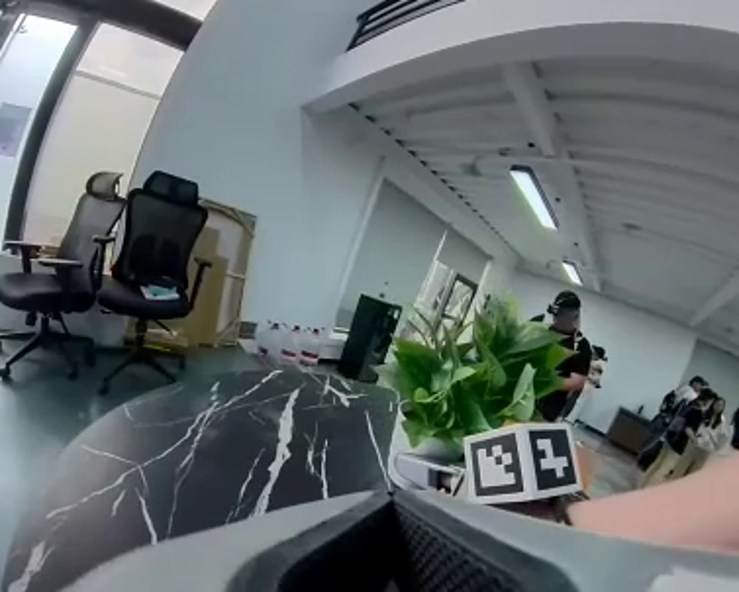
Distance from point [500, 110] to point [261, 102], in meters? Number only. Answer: 2.066
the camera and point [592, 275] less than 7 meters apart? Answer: Yes.
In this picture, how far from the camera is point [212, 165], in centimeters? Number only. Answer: 243.0
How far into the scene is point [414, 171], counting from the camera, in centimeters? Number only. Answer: 380.1
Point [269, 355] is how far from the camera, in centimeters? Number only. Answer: 306.8
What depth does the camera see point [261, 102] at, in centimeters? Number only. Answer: 252.7
